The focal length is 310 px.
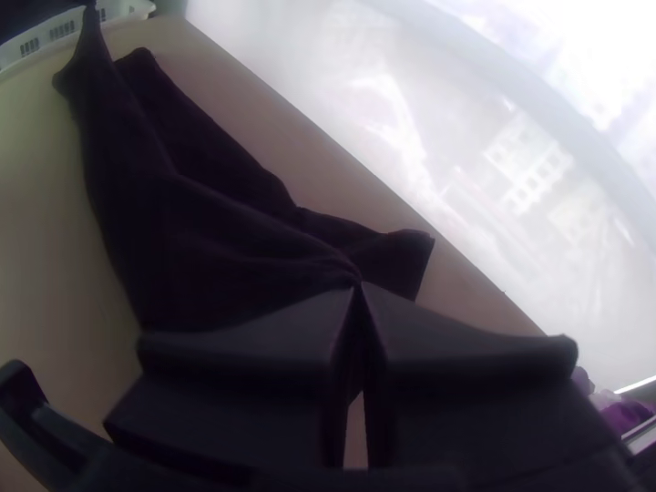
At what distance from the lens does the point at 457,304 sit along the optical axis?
0.36 metres

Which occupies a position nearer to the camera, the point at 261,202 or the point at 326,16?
the point at 261,202

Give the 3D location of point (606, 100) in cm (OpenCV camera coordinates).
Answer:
(44.3, -22.0, 30.9)

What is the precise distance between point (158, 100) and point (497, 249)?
2.267ft

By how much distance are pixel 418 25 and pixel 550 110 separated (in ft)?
0.97

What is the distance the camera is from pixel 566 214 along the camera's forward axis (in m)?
0.46

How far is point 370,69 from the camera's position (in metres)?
0.59

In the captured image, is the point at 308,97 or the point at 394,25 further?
the point at 308,97

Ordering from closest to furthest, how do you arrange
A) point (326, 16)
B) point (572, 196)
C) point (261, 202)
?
point (261, 202) < point (572, 196) < point (326, 16)

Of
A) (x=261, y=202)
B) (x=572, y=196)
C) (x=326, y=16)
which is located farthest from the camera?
(x=326, y=16)

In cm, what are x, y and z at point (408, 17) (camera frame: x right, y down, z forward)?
(14.6, -43.5, 46.8)

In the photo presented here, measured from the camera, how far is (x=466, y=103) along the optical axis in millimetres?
495

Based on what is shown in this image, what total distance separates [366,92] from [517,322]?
1.788ft

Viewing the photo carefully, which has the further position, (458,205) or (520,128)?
(458,205)

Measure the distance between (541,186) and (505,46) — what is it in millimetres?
266

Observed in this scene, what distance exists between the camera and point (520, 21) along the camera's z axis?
1.124 ft

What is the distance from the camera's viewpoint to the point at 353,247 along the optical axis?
0.33 metres

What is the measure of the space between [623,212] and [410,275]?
0.43m

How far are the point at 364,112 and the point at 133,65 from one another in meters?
0.50

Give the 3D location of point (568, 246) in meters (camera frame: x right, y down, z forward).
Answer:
(0.464, 0.015, 0.478)

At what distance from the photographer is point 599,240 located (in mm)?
422

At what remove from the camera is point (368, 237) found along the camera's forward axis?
35.1 centimetres

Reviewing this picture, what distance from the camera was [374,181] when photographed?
0.42 metres
